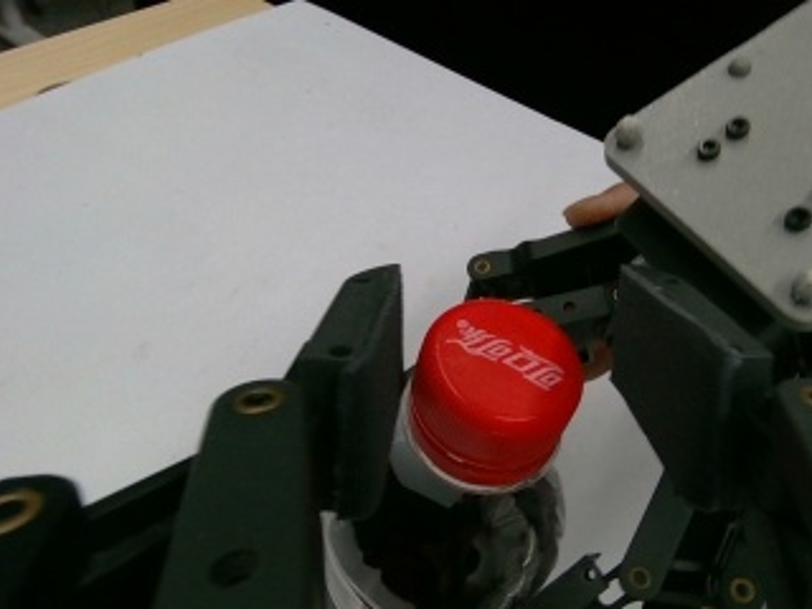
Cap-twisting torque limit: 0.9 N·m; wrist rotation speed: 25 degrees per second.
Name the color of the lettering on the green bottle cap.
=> The cap is red, with white lettering.
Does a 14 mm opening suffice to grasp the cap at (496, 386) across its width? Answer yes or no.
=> no
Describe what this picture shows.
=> A dark robotic gripper is positioned around the top of a capped bottle of dark liquid, with a white surface behind it and another dark mechanism and part of a hand nearby.
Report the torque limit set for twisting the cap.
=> The cap-twisting torque limit is 0.9 N·m.
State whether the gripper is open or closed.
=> The gripper is open, with its jaws on either side of the bottle cap.
